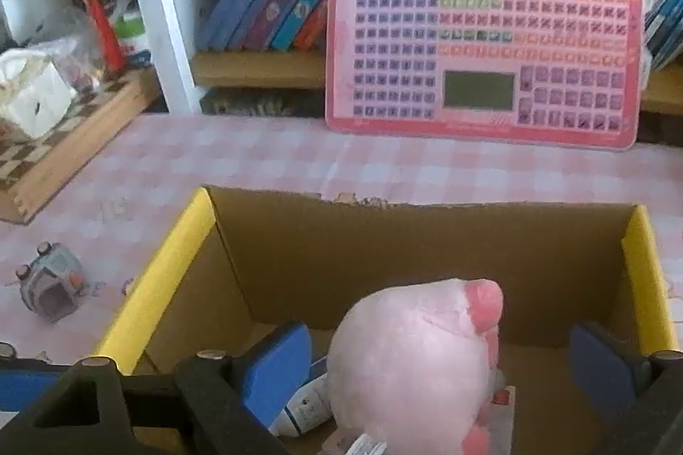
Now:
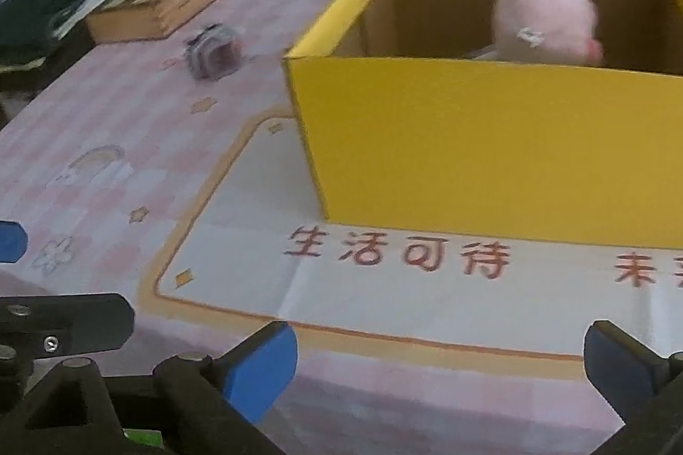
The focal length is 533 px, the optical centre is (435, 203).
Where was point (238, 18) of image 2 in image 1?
[99, 205]
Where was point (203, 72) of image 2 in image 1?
[39, 312]
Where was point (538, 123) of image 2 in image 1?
out of view
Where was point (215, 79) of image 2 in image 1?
[52, 321]
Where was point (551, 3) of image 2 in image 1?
[404, 385]
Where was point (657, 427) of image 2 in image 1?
on the gripper
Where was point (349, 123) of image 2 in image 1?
out of view
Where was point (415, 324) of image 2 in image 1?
out of view
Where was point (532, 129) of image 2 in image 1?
out of view
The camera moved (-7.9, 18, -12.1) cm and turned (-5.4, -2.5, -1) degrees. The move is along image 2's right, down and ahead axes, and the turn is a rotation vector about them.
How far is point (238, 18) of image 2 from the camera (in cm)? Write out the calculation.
Match in image 1: (99, 205)
Lens distortion: too large to triangulate
Depth by eye ≈ 60.3 cm
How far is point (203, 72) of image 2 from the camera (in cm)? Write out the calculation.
Match in image 1: (39, 312)
Lens distortion: too large to triangulate
Depth by eye ≈ 48.3 cm
